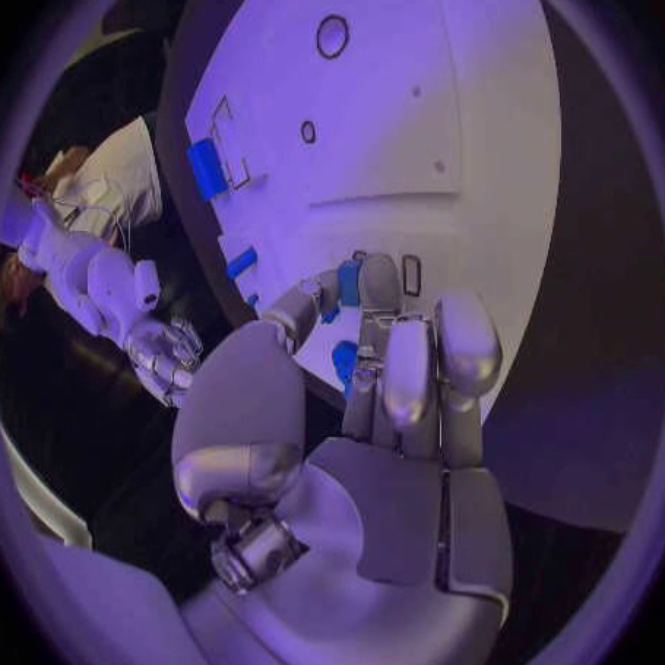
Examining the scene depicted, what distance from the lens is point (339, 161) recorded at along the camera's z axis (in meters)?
0.110

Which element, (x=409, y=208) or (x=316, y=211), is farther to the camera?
(x=316, y=211)

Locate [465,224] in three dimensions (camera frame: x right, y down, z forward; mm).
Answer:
(73, -47, 88)

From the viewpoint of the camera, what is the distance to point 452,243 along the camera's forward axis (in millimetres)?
99

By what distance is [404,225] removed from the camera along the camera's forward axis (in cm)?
11.3

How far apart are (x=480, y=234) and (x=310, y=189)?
0.388 ft

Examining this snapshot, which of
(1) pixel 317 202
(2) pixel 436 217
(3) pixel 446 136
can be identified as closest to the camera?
(3) pixel 446 136

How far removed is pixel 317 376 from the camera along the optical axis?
35.7 cm

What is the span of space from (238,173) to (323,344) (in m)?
0.195

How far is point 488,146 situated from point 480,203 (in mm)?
25

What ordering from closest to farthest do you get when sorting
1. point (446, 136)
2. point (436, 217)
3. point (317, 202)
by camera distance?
point (446, 136) → point (436, 217) → point (317, 202)

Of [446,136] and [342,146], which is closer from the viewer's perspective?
[446,136]

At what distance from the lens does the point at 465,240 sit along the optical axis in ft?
0.305

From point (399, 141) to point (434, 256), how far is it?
5.9cm

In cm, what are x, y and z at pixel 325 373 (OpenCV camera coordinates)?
(-1.2, 5.3, 32.2)

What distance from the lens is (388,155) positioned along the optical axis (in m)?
0.091

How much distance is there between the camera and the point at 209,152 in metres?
0.170

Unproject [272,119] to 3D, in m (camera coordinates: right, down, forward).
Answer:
(-0.048, -0.135, 0.118)

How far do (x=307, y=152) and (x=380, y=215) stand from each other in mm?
65

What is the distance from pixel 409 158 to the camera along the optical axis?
0.085 m

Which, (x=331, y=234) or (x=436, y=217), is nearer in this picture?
(x=436, y=217)

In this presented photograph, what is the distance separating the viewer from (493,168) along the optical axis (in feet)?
0.208

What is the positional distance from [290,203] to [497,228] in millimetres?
157
